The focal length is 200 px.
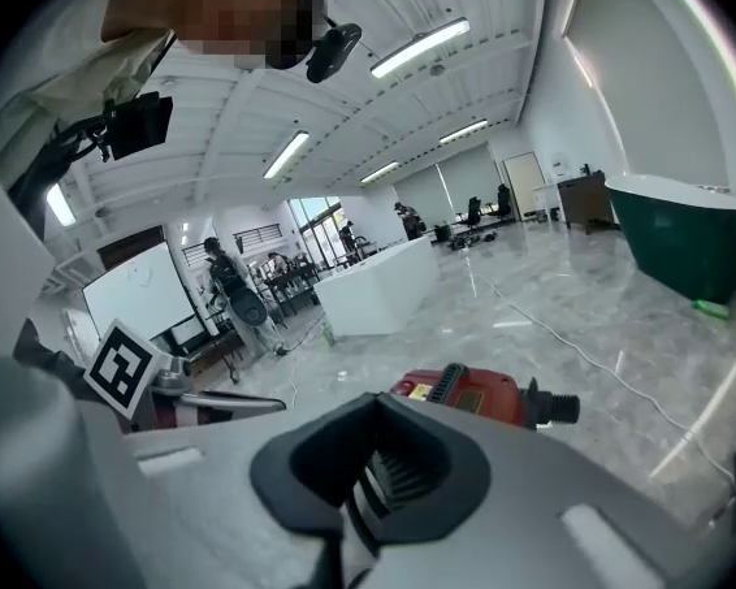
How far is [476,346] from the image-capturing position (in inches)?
38.61

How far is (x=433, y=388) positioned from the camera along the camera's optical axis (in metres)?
0.277

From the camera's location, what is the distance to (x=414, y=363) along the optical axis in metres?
1.086

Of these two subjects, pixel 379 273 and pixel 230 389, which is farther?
pixel 230 389

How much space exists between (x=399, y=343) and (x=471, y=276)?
1304mm

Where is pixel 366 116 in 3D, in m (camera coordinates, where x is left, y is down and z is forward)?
(0.069, -2.931, 2.569)

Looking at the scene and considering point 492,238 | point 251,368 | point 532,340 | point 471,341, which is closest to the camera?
point 532,340

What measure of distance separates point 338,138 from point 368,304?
3.305m

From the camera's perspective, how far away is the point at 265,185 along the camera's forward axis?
3.707 metres

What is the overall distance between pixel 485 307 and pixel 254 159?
4021 mm

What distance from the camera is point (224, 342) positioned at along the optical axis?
9.648 feet

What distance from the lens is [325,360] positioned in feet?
5.091

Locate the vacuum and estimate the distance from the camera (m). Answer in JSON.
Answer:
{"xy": [473, 395], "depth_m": 0.265}

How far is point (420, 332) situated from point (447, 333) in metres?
0.223

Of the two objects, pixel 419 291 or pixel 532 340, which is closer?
pixel 532 340

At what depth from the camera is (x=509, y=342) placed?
0.881 m

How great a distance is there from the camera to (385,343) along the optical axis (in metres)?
1.442

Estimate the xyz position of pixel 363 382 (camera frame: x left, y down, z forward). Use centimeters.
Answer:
(3.0, 52.5, 110.1)
